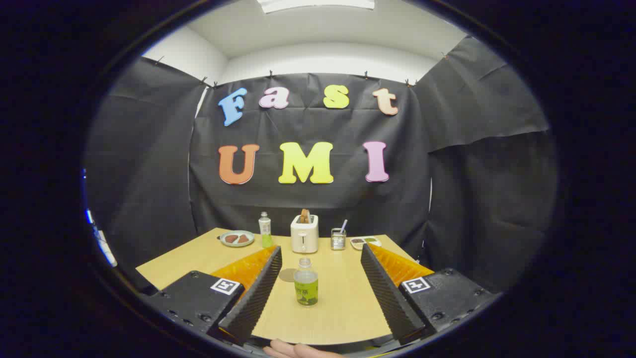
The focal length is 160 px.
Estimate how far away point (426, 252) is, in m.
0.89
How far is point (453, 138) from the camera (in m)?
0.67
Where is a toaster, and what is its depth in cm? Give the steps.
Pixel: (304, 233)
Edge pixels: (290, 233), (318, 233)
Span in pixels = 318 - 290 = 28 px
Actual span ≈ 12.9 cm
Distance from the camera = focal length · actual span / span in pixels = 160 · 12.9 / 28 = 73.7 cm
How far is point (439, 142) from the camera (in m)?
0.81
